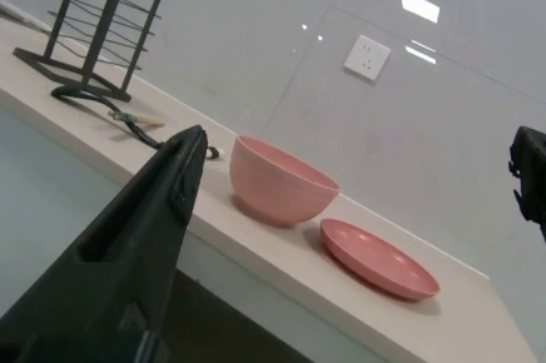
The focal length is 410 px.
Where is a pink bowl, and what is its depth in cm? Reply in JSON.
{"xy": [284, 192], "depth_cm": 44.3}
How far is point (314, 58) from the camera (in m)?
0.99
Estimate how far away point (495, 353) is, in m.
0.44
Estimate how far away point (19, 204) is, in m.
0.47
